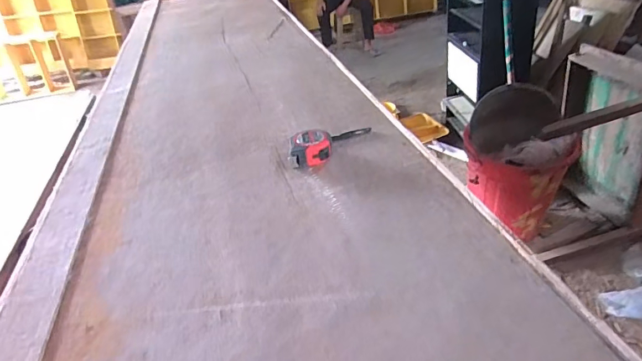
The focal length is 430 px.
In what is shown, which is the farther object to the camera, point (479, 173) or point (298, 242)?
point (479, 173)

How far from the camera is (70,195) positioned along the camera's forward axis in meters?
0.663

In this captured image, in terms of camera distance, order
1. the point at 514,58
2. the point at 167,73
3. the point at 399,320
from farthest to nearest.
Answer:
the point at 514,58 → the point at 167,73 → the point at 399,320

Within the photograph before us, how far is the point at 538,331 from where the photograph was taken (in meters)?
0.385

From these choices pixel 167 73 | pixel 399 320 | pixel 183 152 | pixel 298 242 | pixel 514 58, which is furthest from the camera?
pixel 514 58

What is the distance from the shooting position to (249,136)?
760mm

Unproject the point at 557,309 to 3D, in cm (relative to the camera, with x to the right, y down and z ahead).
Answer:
(22.3, 12.2, 40.2)

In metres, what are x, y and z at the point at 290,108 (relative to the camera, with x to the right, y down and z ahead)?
(-0.061, -0.144, 0.853)

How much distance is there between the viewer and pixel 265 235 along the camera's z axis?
528 millimetres

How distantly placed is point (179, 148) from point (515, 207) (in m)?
1.770

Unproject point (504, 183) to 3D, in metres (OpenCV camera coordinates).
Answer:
(0.878, 0.015, 2.041)

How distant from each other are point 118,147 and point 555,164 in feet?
6.296

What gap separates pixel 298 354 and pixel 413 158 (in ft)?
1.185

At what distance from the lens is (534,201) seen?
2009mm

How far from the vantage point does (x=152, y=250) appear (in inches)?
20.87

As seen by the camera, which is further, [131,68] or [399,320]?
[131,68]

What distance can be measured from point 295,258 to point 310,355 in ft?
0.426

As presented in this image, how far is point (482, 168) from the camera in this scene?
2.065m

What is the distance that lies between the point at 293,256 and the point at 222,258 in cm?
8.5

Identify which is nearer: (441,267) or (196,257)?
(441,267)

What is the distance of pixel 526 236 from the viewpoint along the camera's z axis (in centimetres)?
214.0

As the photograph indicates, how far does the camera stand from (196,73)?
1089 mm

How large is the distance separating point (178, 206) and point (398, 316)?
350 mm
